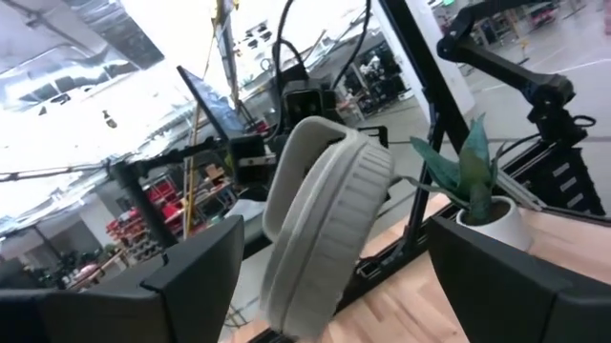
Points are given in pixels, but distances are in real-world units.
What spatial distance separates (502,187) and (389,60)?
158.25 inches

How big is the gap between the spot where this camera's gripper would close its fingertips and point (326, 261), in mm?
16

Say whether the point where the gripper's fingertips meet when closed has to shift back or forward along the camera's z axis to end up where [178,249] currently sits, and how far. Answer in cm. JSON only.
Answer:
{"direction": "back", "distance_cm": 3.2}

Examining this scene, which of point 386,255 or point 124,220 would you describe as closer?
point 386,255

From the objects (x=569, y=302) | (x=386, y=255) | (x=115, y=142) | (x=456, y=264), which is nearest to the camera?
(x=569, y=302)

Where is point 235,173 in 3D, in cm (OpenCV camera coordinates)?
(-8.6, -0.1, 36.6)

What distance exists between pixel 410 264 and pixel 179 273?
0.635 metres

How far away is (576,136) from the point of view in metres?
0.693

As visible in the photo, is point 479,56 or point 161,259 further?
point 479,56

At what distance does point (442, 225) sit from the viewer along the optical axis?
9.6 centimetres

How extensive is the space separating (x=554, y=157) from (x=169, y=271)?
0.865 m

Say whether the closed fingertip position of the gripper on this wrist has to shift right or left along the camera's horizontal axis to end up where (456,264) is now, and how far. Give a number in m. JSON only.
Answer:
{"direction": "right", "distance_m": 0.032}

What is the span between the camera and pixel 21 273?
3296 mm

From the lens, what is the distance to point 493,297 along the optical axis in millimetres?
73

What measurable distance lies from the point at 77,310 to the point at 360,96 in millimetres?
4464

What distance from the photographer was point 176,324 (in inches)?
2.47

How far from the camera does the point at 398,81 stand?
428.6cm

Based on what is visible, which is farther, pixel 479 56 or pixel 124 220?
pixel 124 220

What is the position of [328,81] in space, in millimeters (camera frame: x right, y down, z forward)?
(24, -111, 368)

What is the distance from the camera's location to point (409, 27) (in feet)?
2.117

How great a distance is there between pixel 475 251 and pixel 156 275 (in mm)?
76

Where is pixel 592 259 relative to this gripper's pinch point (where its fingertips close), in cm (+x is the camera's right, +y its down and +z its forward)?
(38.3, 9.9, 31.4)

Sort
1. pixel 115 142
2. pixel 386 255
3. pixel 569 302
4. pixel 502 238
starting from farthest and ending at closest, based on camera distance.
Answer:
pixel 115 142 > pixel 386 255 > pixel 502 238 > pixel 569 302

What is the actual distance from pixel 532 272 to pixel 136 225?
204.78 inches

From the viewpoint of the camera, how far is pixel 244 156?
0.365m

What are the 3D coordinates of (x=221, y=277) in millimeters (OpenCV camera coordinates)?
(-24, 29, 85)

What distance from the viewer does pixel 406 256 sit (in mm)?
633
